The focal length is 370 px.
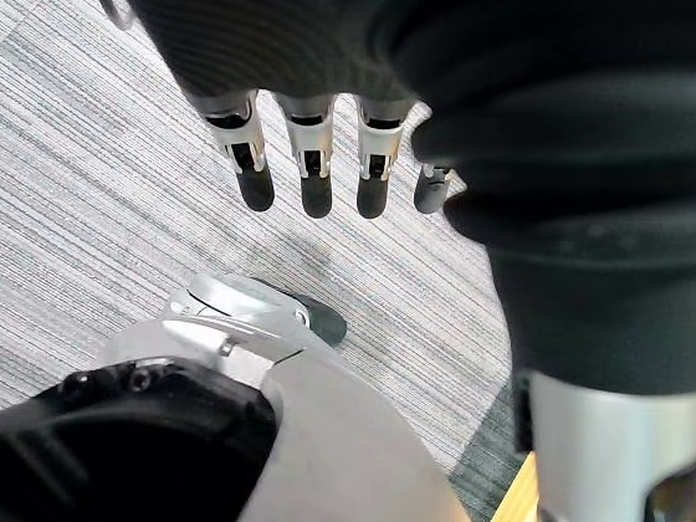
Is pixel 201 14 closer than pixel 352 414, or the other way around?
pixel 201 14

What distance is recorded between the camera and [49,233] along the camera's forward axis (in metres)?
0.53

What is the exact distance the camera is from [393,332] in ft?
2.08

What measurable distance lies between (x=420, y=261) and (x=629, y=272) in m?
0.61

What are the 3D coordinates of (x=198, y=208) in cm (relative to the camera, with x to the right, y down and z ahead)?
(-22.4, -7.8, 57.1)

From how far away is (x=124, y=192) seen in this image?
1.800ft

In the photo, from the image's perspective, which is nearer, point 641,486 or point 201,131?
point 641,486

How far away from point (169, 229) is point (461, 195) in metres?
0.57

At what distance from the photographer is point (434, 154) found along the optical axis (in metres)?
0.07

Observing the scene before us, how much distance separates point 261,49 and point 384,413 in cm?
10.7

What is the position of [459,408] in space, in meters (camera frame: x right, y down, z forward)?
(0.199, 0.263, 0.657)

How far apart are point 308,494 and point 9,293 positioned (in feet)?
2.05

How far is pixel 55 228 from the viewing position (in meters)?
0.53

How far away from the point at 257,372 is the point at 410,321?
536mm

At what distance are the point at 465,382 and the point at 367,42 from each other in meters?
0.68

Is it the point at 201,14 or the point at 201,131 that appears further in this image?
the point at 201,131

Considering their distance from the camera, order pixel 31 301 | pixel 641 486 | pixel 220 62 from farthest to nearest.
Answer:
pixel 31 301 → pixel 220 62 → pixel 641 486

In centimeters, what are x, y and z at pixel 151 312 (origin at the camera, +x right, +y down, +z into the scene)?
(-28.6, 7.6, 55.1)

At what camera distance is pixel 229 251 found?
579mm

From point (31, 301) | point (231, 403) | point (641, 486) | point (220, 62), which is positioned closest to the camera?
point (641, 486)

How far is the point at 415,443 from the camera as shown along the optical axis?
11.6 centimetres

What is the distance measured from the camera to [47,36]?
53.4cm

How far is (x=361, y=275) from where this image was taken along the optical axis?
62.4 centimetres
